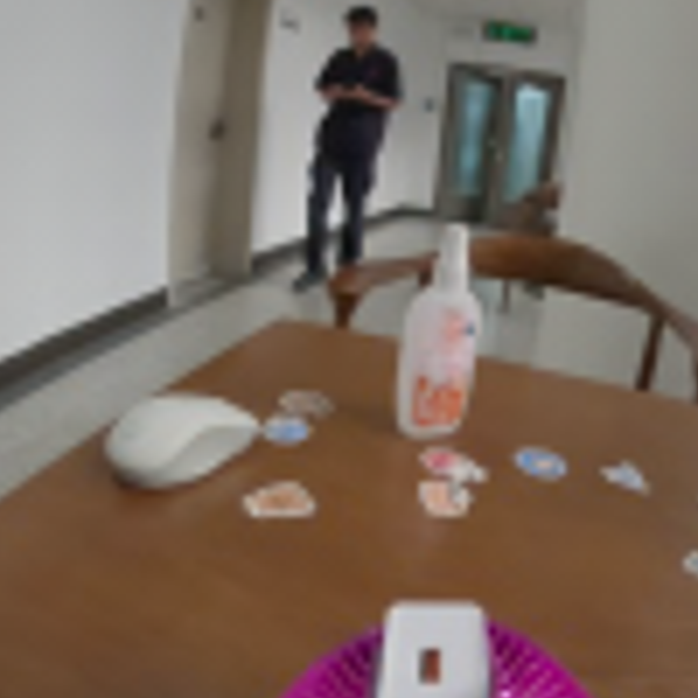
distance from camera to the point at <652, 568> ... 0.3 m
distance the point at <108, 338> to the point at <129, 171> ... 0.8 m
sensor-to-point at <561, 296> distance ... 1.6 m
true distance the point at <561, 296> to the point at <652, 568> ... 1.4 m
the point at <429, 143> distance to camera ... 7.4 m
